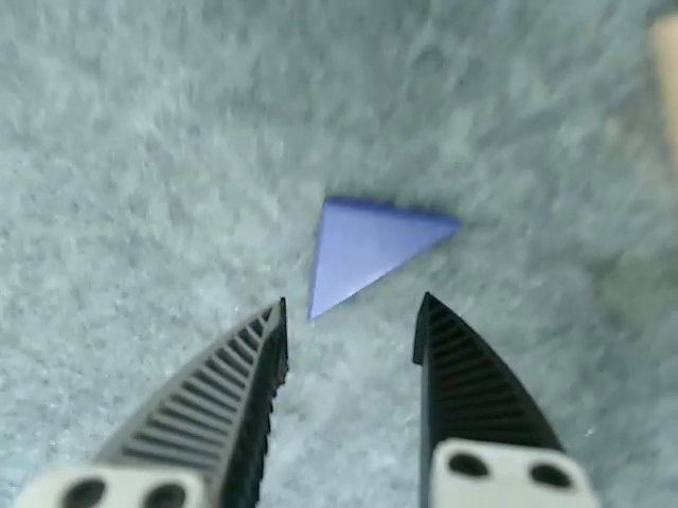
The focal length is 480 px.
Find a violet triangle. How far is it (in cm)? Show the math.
Pixel: (373, 243)
Edges: (337, 195), (385, 274)
Apparent size = √((385 - 337)² + (274 - 195)²) = 92 px
True size ≈ 3.2 cm
Depth = focal length × true size / apparent size = 480 × 3.2 / 92 = 16.7 cm
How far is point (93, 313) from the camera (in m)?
0.181
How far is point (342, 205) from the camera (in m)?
0.161
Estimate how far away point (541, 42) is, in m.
0.148
